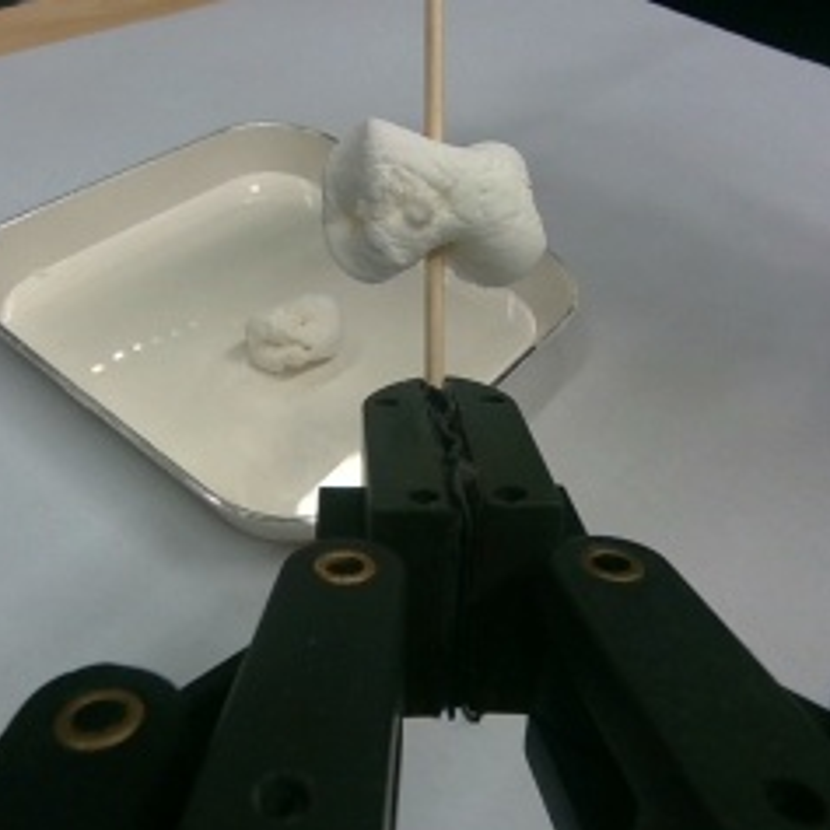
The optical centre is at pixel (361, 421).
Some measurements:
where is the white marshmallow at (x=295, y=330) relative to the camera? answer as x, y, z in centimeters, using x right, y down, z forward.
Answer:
(-1.9, -2.7, 22.4)
